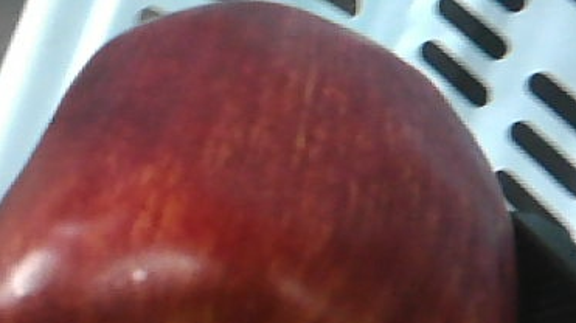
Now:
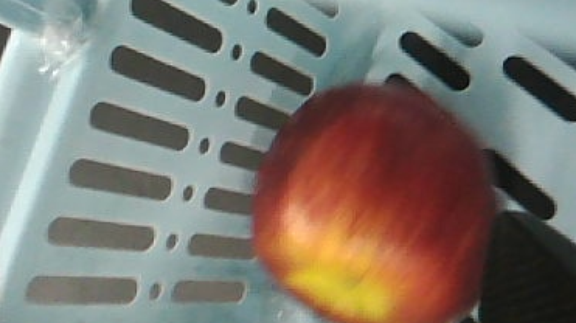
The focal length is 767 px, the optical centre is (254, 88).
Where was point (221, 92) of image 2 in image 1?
hidden
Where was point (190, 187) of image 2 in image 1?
hidden
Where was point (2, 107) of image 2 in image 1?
[47, 6]
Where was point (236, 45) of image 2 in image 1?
out of view
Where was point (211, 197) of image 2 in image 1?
hidden
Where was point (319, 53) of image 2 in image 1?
out of view
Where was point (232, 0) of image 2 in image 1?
out of view
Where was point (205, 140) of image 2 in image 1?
hidden
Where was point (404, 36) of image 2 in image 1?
out of view
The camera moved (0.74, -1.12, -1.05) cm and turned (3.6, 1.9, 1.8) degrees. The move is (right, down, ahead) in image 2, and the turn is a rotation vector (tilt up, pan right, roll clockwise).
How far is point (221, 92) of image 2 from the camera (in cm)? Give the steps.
In image 1: hidden, so can't triangulate
Depth ≈ 24.5 cm
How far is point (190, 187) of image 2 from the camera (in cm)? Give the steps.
In image 1: hidden, so can't triangulate
Depth ≈ 24.3 cm
